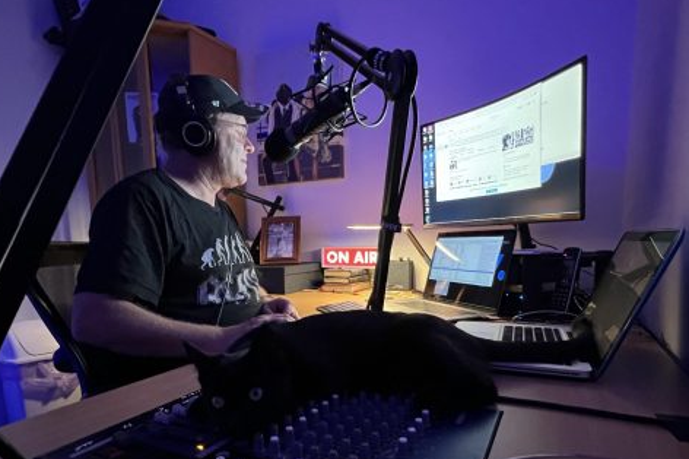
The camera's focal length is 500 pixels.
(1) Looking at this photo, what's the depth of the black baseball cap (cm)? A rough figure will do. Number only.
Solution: 122
